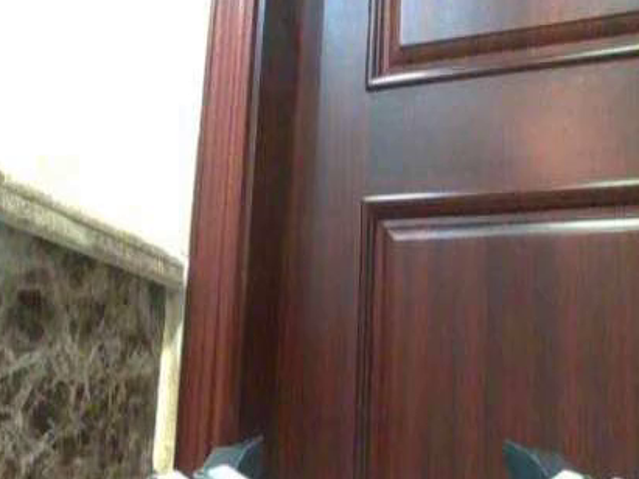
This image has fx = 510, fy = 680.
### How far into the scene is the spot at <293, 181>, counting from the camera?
73.9 cm.

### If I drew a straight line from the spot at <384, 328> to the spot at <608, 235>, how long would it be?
28.8 cm.

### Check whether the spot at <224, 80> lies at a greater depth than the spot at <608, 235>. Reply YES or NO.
YES.

